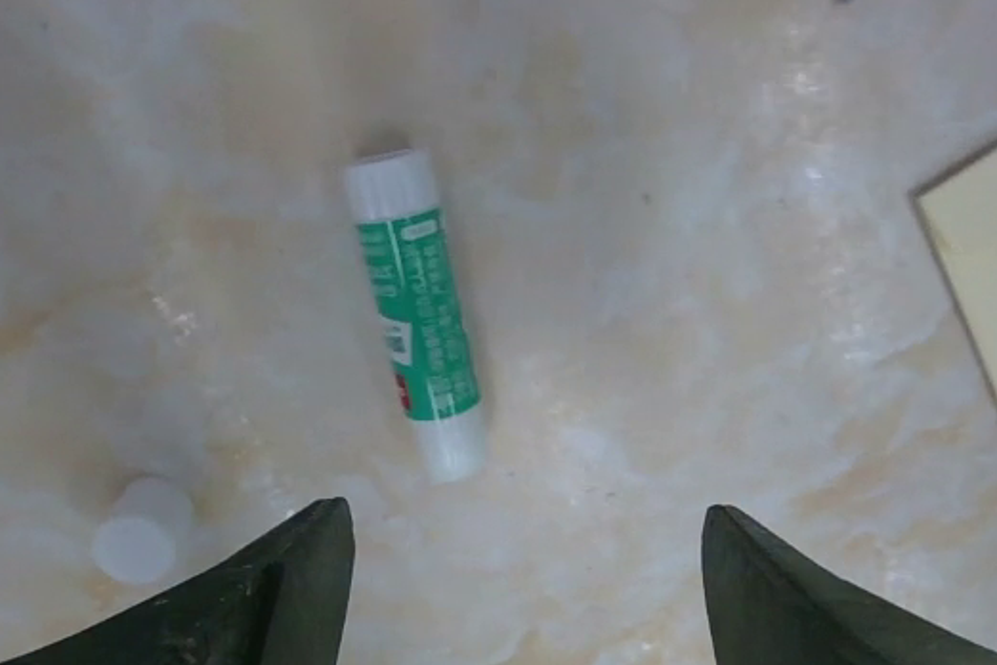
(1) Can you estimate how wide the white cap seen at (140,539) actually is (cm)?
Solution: 2
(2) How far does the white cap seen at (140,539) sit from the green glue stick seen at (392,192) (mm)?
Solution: 104
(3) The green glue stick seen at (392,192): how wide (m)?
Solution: 0.02
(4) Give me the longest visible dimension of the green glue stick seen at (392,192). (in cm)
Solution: 8
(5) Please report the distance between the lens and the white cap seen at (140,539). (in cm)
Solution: 20
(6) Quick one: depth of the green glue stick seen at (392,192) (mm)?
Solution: 175
